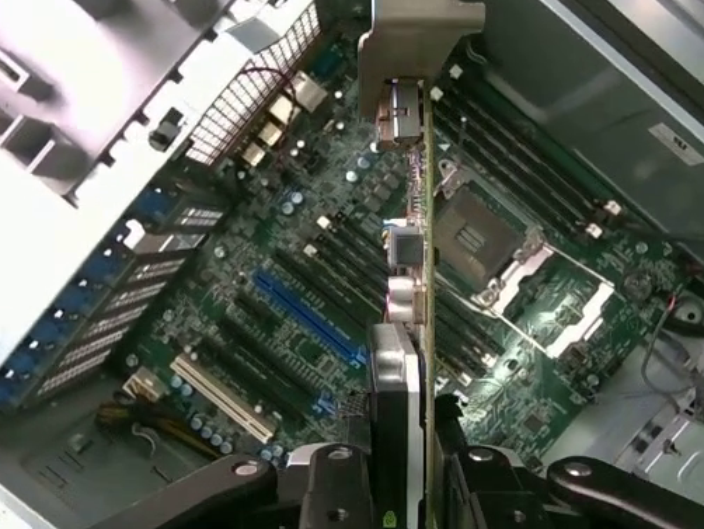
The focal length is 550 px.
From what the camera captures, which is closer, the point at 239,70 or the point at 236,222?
the point at 239,70

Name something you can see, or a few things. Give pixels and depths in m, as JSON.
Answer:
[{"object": "gpu", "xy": [407, 257], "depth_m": 0.152}, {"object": "CPU socket", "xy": [488, 235], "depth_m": 0.387}, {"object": "green motherboard", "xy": [272, 243], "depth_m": 0.392}]

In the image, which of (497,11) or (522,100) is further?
(522,100)

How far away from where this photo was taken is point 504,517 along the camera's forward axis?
0.084 metres

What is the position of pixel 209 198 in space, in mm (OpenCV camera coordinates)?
(-84, -39, 328)

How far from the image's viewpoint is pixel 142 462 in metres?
0.343

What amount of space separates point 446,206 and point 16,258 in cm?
32.1

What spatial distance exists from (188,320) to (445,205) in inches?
7.84

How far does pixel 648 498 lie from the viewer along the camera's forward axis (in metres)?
0.091

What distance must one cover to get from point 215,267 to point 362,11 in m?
0.197

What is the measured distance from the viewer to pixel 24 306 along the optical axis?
0.246 meters

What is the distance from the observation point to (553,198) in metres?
0.385

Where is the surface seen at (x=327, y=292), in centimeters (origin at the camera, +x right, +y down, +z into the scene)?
(-1.7, 1.9, 38.8)

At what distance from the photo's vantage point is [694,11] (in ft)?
1.315

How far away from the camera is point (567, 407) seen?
0.396m

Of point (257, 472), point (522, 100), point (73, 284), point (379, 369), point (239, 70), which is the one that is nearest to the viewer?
point (257, 472)

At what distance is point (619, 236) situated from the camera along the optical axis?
0.387 metres

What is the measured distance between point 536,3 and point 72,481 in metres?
0.326
